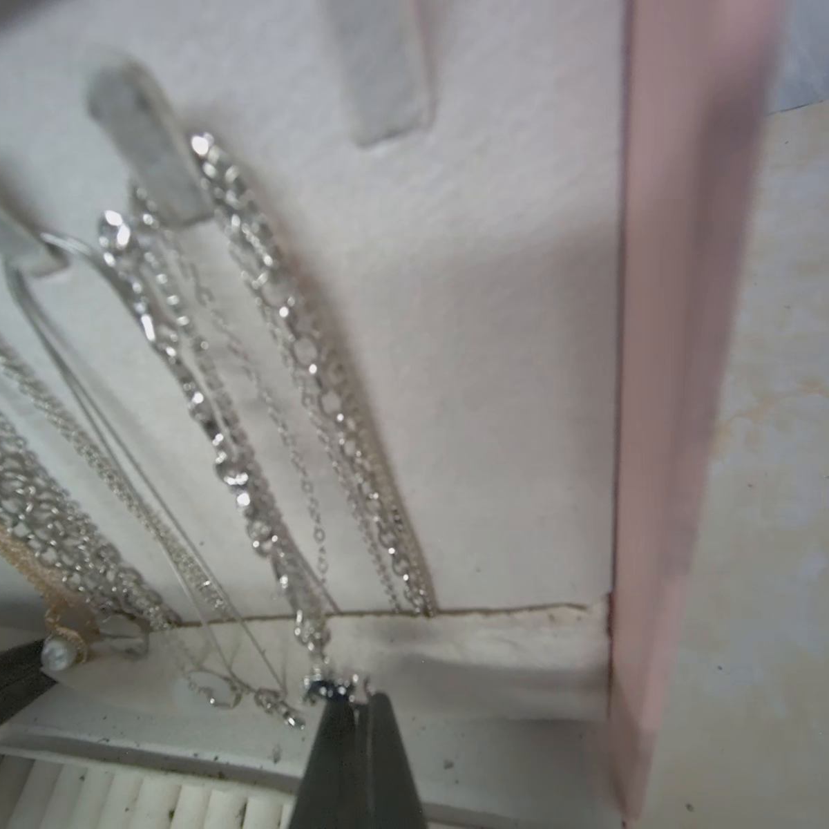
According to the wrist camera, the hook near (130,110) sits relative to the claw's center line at 9.5 centimeters up.
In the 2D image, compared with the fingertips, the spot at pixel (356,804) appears lower.
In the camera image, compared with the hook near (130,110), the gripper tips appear lower.
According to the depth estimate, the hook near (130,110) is 5.1 centimeters from the camera.
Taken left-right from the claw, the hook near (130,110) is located 2.4 centimeters left.
